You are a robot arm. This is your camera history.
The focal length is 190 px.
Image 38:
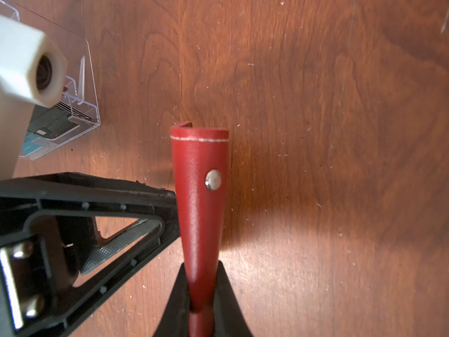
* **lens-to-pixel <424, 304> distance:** 12.0 centimetres
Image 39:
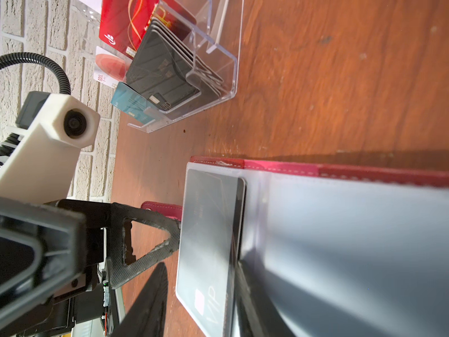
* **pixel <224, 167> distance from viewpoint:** 11.1 centimetres
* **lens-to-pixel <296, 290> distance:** 7.5 centimetres
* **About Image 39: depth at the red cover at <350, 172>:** 6.8 centimetres
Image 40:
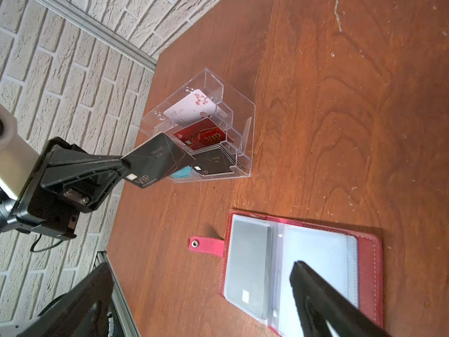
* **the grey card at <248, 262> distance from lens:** 22.6 centimetres
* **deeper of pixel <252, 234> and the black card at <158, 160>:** Pixel <252, 234>
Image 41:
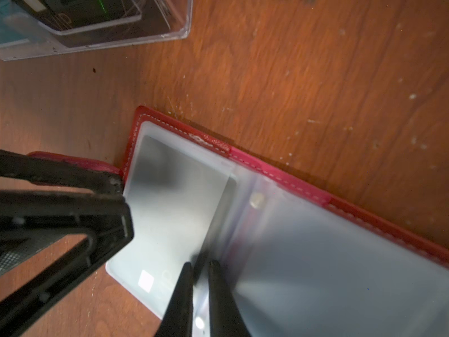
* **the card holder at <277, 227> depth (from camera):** 8.2 centimetres
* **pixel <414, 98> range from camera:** 7.1 centimetres
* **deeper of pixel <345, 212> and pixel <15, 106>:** Pixel <15, 106>
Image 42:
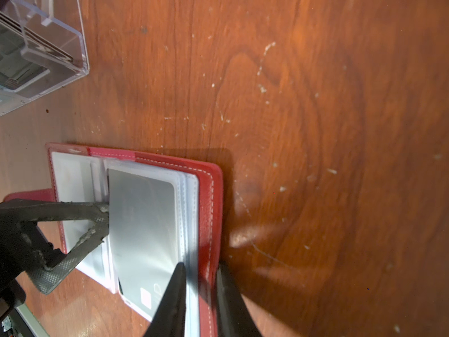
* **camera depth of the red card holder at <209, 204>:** 8.7 centimetres
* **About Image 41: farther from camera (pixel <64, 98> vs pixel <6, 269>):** Pixel <64, 98>
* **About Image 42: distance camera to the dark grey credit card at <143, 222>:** 10.1 centimetres
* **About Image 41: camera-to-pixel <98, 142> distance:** 12.0 centimetres
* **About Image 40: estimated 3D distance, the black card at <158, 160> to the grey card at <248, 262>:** 15.0 centimetres
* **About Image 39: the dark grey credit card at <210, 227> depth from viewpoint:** 11.4 centimetres
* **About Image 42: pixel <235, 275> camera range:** 9.5 centimetres
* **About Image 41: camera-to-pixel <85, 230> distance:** 5.9 centimetres
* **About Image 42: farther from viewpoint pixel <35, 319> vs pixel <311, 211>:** Pixel <35, 319>
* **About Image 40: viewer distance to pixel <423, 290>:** 14.7 centimetres
